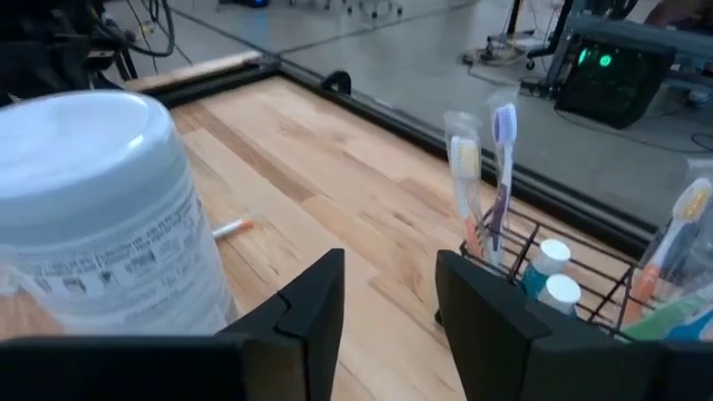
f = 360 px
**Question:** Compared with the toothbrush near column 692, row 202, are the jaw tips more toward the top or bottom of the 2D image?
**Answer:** The jaw tips are closer to the bottom edge than the toothbrush near column 692, row 202.

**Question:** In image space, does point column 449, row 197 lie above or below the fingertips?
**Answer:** Point column 449, row 197 appears above the fingertips in the photo.

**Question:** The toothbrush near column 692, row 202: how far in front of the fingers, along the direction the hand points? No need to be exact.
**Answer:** The toothbrush near column 692, row 202: 0.13 m.

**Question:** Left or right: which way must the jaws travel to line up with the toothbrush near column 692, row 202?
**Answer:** Hmm, right.

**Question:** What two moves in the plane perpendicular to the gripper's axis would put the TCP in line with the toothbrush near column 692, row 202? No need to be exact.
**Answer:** Shift 0.22 m to the right and 0.03 m down.

